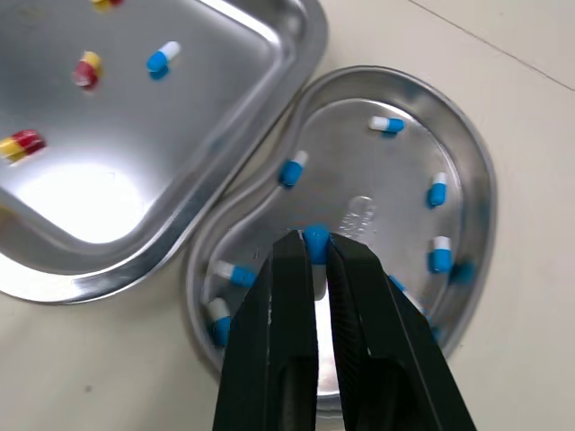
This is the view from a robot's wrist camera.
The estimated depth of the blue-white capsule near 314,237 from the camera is 11.2 centimetres.
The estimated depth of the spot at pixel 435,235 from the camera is 18.5 centimetres.
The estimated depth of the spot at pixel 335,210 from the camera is 18.3 centimetres.
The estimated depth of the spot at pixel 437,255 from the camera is 17.4 centimetres.
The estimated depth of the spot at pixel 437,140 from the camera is 19.7 centimetres.
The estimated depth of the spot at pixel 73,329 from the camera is 14.4 centimetres.
